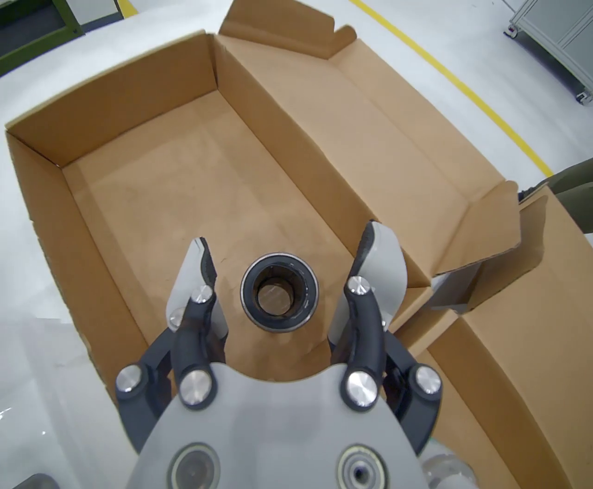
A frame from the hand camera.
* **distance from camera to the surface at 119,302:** 0.192 m
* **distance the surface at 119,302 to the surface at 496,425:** 0.353 m
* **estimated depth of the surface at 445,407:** 0.191 m
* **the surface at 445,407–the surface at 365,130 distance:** 0.290 m
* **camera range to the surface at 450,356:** 0.182 m
